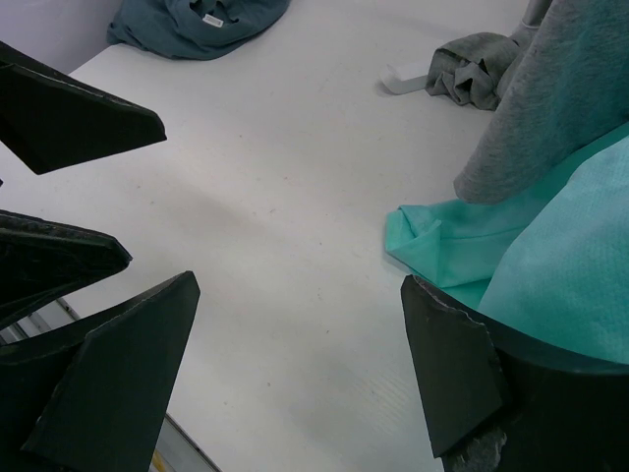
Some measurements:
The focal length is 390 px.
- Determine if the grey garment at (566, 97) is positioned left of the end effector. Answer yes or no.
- no
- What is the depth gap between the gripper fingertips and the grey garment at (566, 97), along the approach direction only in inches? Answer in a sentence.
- The fingertips would draw level with the grey garment at (566, 97) after a forward move of 5.0 in.
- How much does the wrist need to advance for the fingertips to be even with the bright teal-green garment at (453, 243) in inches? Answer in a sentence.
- For the fingertips to be even with the bright teal-green garment at (453, 243), the arm must advance 5.6 in.
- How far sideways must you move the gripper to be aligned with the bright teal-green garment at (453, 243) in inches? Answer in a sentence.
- The TCP must translate sideways to align with the bright teal-green garment at (453, 243), by 5.2 in right.
